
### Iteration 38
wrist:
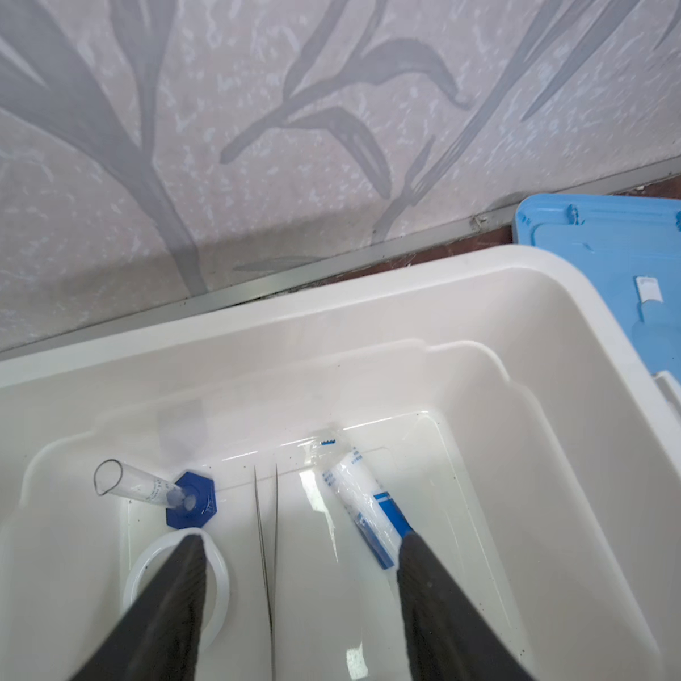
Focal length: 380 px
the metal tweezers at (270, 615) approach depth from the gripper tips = 10.0 cm
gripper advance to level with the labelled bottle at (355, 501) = 13.5 cm

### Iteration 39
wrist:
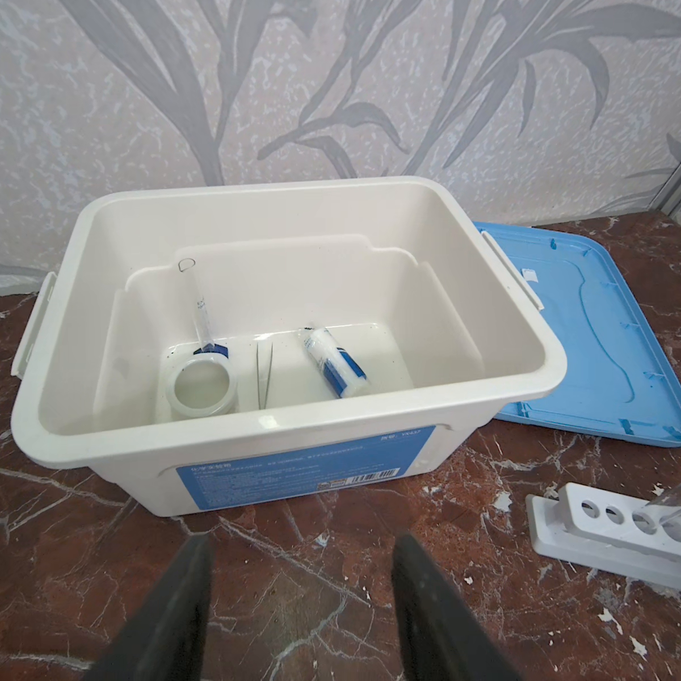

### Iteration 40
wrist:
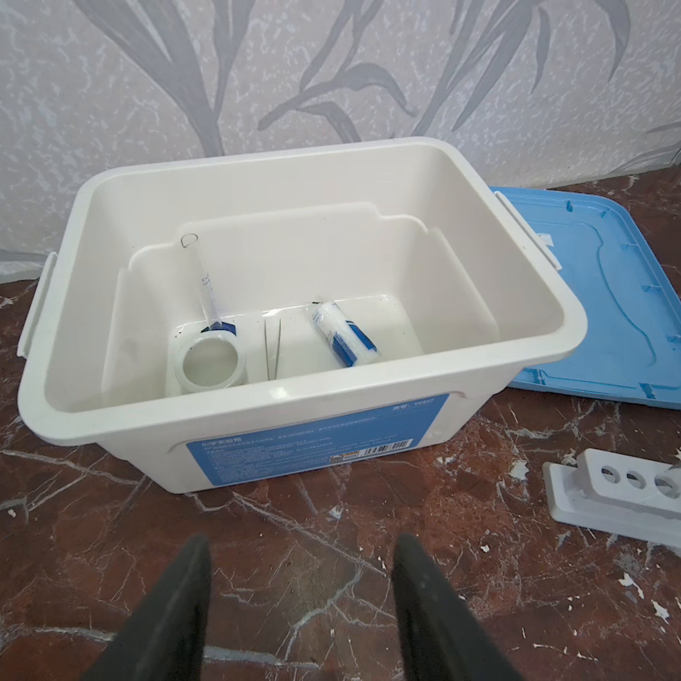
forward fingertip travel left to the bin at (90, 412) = 9.7 cm
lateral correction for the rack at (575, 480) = right
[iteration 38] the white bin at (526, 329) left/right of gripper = right
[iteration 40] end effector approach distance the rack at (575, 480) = 17.2 cm
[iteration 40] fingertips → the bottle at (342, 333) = 31.4 cm
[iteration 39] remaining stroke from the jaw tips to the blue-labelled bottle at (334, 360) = 29.2 cm
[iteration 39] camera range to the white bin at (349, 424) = 21.3 cm
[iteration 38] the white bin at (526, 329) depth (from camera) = 20.8 cm
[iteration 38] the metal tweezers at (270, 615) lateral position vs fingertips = left 2.1 cm
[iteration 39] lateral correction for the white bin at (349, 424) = right
